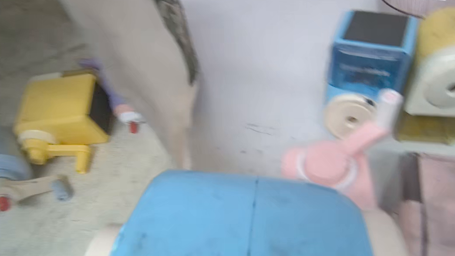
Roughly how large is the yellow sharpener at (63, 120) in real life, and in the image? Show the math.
Real size ≈ 7.7 cm
Opposite edges: (56, 156), (73, 74)
Size in the image = √((73 − 56)² + (156 − 74)²) = 84 px
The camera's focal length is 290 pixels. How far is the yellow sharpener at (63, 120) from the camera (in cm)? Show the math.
Distance from the camera = focal length × real size ÷ size in the image = 290 × 7.7 ÷ 84 = 26.6 cm
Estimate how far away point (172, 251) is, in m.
0.07
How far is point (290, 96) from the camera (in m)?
0.32
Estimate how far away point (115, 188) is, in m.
0.27
